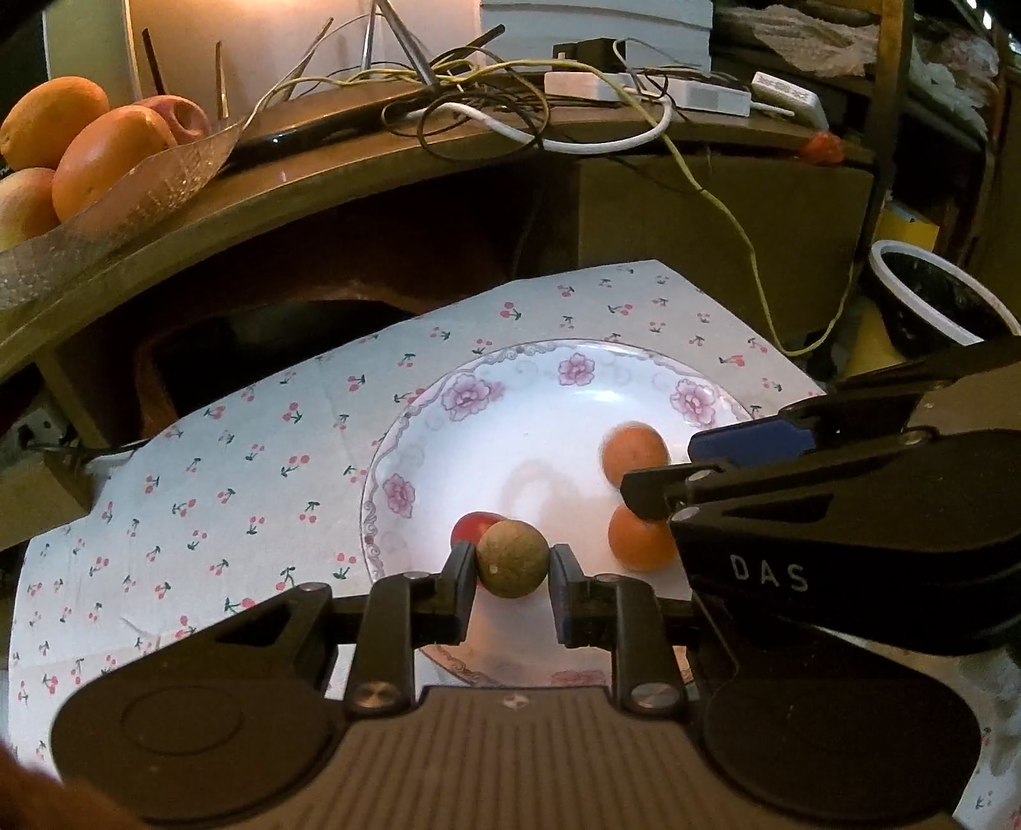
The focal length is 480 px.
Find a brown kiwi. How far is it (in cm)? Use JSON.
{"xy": [513, 558], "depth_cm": 13.7}
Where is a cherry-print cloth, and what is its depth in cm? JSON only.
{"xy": [210, 485], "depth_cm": 23.7}
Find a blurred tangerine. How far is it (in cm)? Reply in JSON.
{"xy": [635, 450], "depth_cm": 19.8}
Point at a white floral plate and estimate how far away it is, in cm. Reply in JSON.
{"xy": [561, 408], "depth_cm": 24.2}
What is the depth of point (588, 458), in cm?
22.6
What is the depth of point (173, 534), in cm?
21.5
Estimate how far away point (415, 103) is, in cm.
30.4
